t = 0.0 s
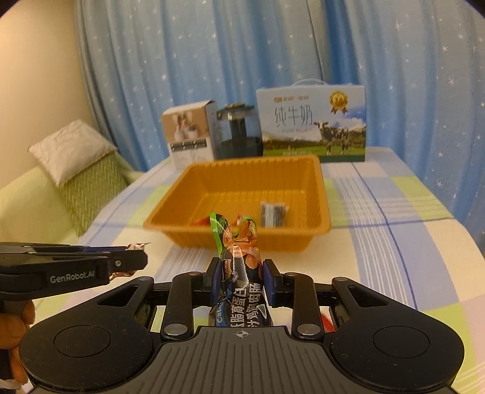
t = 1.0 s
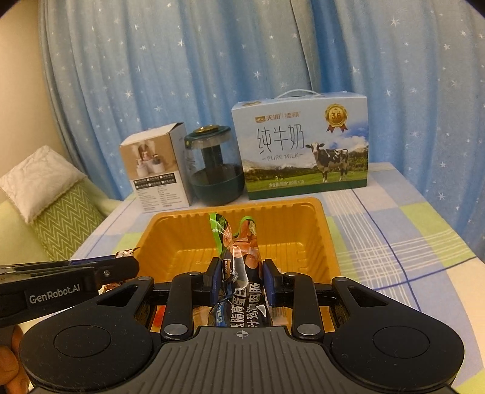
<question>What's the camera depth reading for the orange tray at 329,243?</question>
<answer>About 0.252 m</answer>
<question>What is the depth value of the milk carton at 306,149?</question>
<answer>About 0.432 m</answer>
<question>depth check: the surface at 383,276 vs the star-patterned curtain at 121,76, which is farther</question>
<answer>The star-patterned curtain at 121,76</answer>
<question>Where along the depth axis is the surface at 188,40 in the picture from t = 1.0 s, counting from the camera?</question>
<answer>About 0.597 m</answer>
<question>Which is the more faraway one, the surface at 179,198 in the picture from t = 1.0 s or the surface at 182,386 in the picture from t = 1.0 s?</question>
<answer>The surface at 179,198 in the picture from t = 1.0 s</answer>
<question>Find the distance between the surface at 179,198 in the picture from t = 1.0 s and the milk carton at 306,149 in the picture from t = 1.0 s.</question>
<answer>About 0.307 m</answer>
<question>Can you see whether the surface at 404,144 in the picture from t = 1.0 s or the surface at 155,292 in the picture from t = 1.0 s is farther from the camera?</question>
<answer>The surface at 404,144 in the picture from t = 1.0 s</answer>
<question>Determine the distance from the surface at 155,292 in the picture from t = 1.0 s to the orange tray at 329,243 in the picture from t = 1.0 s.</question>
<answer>About 0.217 m</answer>
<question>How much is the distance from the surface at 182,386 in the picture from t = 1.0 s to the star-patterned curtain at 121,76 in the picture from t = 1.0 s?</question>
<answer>About 1.062 m</answer>
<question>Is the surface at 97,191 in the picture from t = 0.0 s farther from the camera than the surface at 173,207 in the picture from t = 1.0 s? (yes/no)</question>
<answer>Yes</answer>
